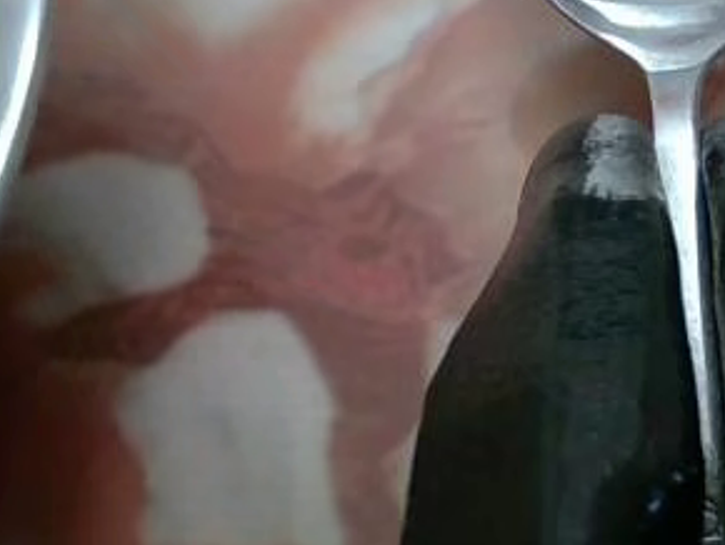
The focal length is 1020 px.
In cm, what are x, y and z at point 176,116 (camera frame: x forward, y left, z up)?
(13.2, 2.3, 2.0)

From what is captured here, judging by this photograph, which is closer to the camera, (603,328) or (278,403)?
(603,328)

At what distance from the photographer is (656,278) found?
65 millimetres

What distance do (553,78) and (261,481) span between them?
0.173ft

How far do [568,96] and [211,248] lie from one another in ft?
0.15

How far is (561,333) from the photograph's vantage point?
6.1 cm

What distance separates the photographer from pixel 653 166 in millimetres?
85

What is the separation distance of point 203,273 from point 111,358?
1.5 cm

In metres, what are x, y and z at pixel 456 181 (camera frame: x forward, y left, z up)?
(0.112, -0.011, 0.010)

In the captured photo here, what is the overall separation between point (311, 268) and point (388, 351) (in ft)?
0.07

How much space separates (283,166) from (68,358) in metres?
0.03

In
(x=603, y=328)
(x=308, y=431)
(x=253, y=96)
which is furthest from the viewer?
(x=253, y=96)

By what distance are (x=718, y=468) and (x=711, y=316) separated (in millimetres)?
12

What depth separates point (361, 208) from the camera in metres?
0.12

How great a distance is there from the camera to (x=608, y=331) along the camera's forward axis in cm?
6.1

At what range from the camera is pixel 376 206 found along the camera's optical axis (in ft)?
0.40

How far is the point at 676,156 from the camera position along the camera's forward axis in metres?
0.10

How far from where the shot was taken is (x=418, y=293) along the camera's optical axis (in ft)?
0.34

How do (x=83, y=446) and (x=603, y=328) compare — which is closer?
(x=603, y=328)

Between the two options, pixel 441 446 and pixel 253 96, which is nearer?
pixel 441 446

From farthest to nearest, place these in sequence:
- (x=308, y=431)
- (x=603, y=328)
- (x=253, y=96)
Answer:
1. (x=253, y=96)
2. (x=308, y=431)
3. (x=603, y=328)

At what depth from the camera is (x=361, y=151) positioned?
0.12 meters

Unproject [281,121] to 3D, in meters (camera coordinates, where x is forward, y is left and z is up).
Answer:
(0.127, 0.010, 0.019)
